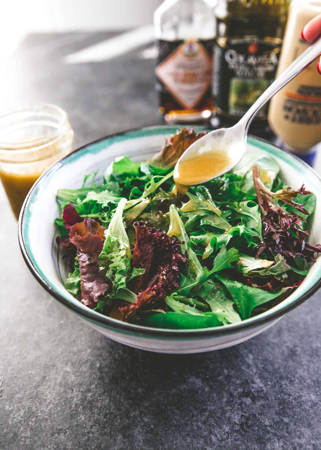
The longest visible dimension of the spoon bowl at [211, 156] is 6.6 cm.
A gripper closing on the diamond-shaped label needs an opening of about 6.0 cm.
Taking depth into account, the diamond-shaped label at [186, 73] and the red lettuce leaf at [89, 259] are 30.5 cm apart.
